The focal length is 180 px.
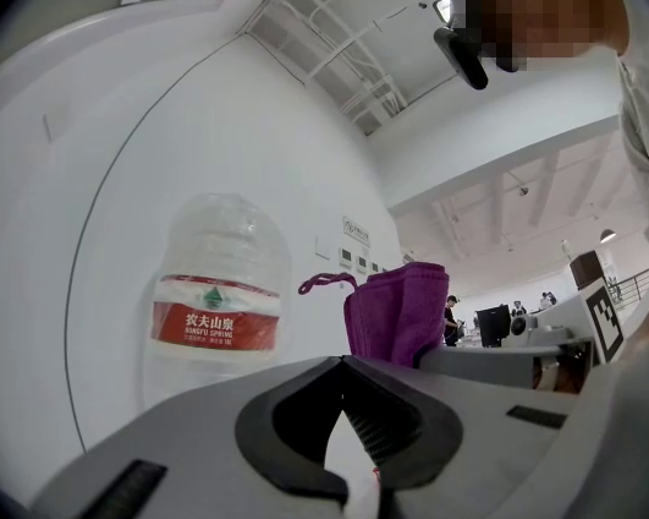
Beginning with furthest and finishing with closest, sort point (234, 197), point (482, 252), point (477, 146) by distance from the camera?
point (482, 252) → point (477, 146) → point (234, 197)

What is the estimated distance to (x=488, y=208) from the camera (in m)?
3.099

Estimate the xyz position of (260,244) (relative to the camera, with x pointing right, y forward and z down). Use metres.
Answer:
(-0.107, 0.304, -0.026)

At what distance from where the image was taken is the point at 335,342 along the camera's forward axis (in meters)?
0.682

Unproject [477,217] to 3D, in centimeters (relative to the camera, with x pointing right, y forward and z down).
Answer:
(351.4, 340.8, -100.3)

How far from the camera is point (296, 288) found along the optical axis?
63.8cm

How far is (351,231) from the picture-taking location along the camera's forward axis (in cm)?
100.9

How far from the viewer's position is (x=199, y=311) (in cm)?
21.1

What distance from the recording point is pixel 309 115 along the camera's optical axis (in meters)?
1.137

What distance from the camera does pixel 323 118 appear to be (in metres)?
1.283

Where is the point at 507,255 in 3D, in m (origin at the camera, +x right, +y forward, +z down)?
(5.940, 4.375, -0.164)

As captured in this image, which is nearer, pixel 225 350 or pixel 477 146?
pixel 225 350

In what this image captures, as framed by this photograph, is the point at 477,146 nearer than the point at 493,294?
Yes

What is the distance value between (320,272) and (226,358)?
1.789 feet

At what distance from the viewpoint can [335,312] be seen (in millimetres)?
734

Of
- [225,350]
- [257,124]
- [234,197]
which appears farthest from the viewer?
[257,124]

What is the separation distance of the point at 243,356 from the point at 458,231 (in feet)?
17.293

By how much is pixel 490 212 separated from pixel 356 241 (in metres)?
4.294

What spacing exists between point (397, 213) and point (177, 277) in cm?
172.6

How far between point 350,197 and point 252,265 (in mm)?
988

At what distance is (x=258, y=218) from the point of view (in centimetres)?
31.0

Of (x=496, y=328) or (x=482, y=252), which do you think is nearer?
(x=496, y=328)

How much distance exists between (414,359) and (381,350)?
0.024 metres
